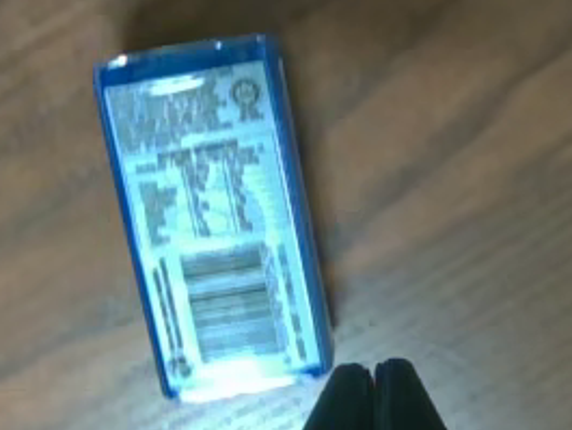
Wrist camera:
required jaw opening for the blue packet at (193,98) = 3.9 cm
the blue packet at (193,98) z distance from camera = 14.6 cm
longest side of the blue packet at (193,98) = 7.6 cm
